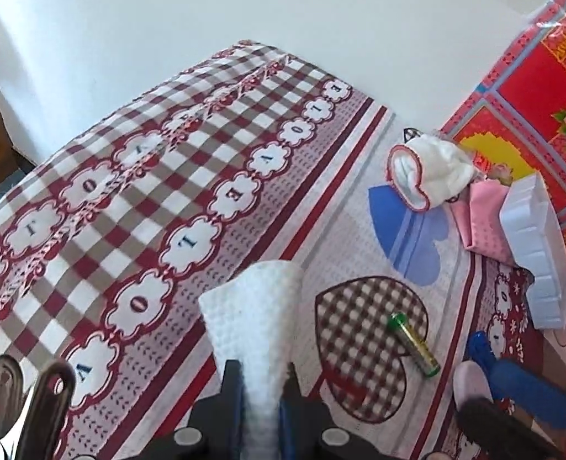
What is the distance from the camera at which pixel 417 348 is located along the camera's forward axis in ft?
0.52

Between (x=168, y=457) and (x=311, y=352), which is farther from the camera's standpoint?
(x=311, y=352)

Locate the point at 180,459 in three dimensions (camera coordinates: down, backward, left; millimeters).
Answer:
(51, -61, 23)

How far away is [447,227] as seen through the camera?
0.738 feet

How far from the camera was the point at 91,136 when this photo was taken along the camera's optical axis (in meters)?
0.15

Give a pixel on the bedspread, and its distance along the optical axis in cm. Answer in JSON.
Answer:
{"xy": [136, 216], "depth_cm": 14.5}

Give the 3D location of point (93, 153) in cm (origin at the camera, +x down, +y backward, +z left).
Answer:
(-4.2, -15.0, 9.4)

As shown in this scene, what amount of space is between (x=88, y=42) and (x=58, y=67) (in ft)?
0.34

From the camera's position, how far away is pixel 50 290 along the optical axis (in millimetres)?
114

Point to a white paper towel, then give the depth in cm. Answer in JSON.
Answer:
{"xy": [252, 316], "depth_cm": 10.9}

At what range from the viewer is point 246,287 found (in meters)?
0.12

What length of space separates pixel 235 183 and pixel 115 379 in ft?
0.36

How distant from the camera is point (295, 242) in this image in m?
0.17

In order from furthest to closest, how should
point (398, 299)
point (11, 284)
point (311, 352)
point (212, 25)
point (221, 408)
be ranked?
point (212, 25) → point (398, 299) → point (311, 352) → point (11, 284) → point (221, 408)

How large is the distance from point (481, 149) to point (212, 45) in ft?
0.88

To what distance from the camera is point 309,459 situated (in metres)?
0.07

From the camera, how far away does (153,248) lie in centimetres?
14.1

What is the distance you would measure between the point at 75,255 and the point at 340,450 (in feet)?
0.41

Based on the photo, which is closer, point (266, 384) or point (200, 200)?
point (266, 384)
